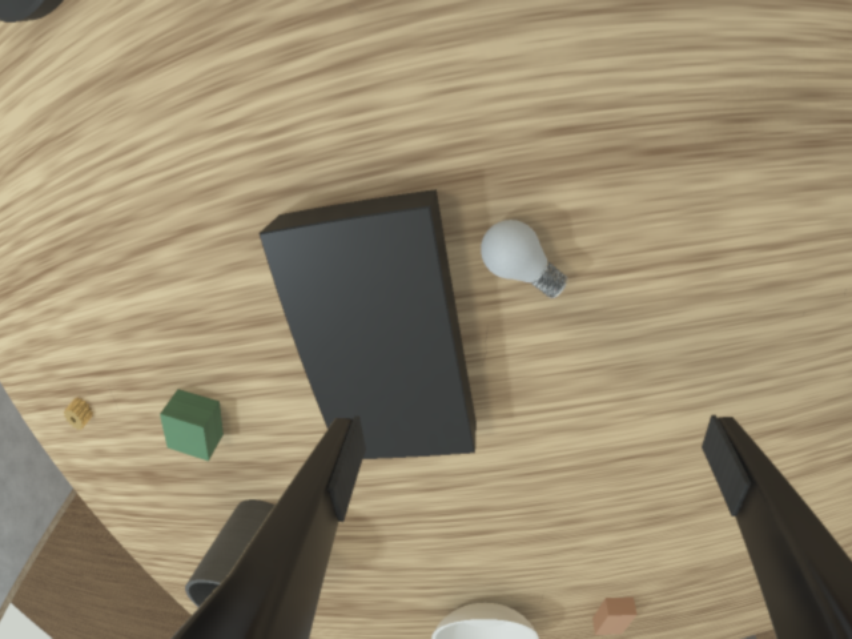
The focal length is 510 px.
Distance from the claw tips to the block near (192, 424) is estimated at 25.2 centimeters.
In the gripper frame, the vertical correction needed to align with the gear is 12.0 centimeters down.
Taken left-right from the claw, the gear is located 32.9 centimeters left.
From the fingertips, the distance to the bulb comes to 11.4 centimeters.
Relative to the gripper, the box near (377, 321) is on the left.
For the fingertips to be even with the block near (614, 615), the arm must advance 13.7 centimeters.
